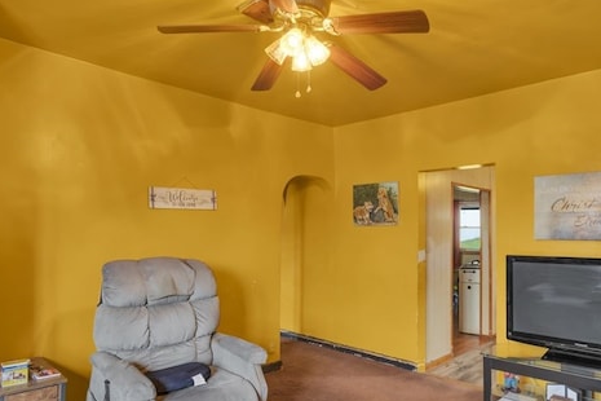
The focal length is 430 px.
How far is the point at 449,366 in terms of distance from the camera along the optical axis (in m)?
4.34

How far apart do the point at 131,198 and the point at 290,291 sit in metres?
2.74

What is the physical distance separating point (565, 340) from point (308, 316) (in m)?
3.09

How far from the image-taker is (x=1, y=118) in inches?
118

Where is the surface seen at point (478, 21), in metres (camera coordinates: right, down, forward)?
(1.02, -1.01, 2.45)

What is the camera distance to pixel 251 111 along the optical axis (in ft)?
14.2

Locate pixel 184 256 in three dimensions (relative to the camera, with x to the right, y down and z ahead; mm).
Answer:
(-974, 485, 3786)

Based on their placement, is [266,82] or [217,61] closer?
[266,82]

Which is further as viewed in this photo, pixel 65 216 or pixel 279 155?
pixel 279 155

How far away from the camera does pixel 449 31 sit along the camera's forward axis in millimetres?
2595

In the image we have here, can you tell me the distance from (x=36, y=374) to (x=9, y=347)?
53cm

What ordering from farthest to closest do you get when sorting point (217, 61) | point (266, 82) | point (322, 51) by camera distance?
point (217, 61) > point (266, 82) > point (322, 51)

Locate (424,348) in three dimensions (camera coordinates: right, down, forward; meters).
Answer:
(1.26, 1.50, 4.22)

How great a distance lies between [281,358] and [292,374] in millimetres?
454

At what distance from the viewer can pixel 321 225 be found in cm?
523

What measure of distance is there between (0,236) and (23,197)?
280mm

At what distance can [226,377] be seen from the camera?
108 inches

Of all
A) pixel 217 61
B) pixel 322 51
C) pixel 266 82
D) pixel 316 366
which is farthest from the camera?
pixel 316 366

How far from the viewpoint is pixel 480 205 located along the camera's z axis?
5.91 meters

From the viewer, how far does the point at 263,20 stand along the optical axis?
2.33 meters

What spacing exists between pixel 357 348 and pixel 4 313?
3216 mm

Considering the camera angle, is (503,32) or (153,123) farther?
(153,123)

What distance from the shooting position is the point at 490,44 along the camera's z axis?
2750 mm
